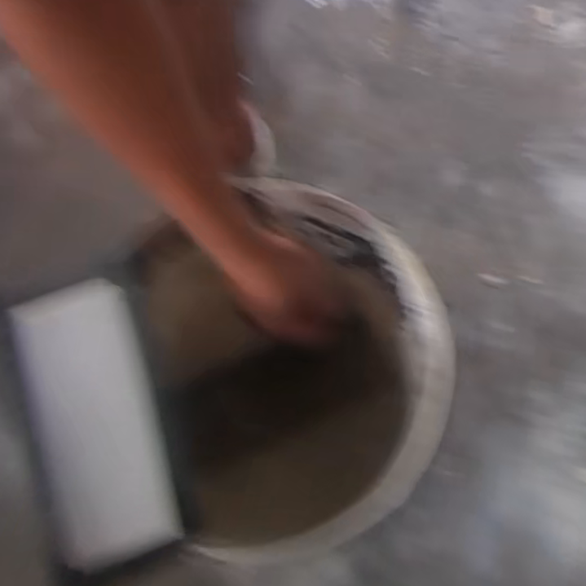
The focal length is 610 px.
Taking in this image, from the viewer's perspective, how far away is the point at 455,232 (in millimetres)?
889

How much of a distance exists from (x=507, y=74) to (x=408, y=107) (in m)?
0.190

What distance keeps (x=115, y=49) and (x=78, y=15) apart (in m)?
0.029

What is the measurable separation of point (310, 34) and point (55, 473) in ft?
2.935

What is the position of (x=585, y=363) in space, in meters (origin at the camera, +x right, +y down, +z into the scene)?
(0.380, 0.092, 0.776)

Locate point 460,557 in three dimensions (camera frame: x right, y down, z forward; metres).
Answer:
(0.199, 0.311, 0.724)

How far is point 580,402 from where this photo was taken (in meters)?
0.764

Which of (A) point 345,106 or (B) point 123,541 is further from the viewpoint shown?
(A) point 345,106

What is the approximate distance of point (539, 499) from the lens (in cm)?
73.5

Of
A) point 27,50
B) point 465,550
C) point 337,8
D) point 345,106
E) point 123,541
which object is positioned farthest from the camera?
point 337,8

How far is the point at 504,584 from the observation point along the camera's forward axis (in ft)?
2.308

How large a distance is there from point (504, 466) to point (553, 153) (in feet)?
1.611

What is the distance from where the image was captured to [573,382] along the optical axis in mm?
772

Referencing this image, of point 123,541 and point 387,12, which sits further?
point 387,12

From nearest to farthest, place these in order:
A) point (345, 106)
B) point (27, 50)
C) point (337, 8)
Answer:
point (27, 50) → point (345, 106) → point (337, 8)

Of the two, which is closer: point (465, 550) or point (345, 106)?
point (465, 550)

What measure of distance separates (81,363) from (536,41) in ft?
3.170

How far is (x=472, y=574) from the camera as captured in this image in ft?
2.340

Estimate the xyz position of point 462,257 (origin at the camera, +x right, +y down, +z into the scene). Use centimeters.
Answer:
(24.6, -5.1, 86.9)

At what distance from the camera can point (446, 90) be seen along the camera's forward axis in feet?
3.307

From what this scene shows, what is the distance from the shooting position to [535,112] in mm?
976

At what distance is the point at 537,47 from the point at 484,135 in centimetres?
22.6

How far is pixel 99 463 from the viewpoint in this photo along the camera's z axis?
42.9 cm
